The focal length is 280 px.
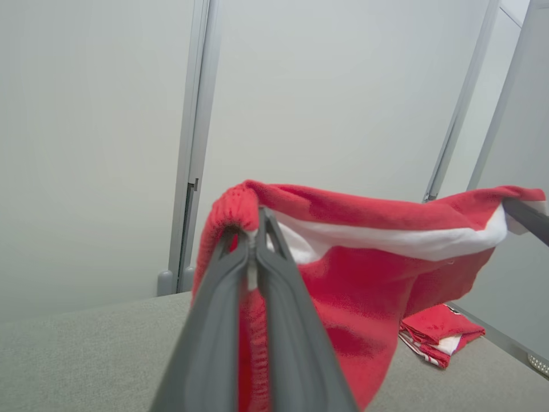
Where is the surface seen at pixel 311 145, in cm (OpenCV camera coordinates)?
(11.3, -18.6, 86.8)

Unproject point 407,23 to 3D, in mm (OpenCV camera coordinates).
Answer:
(424, -585, 892)

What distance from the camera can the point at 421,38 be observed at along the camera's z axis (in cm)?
94.5

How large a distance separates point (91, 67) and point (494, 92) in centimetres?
148.4

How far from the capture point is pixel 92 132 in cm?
55.4

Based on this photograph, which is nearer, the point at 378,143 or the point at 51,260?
the point at 51,260

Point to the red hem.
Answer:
(235, 209)

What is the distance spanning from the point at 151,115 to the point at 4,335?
46.4 cm

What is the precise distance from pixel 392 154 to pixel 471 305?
0.71 m

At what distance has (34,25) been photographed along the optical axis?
0.45 meters

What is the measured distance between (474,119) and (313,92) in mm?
842

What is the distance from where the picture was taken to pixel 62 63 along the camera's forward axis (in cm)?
48.9

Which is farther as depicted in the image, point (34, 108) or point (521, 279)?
point (521, 279)

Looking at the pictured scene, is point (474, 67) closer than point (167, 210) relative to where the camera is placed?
No

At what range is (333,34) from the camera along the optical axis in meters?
0.77

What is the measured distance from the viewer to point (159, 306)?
45.3 cm

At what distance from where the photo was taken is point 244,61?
26.49 inches

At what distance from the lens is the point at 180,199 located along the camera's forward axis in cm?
71.2
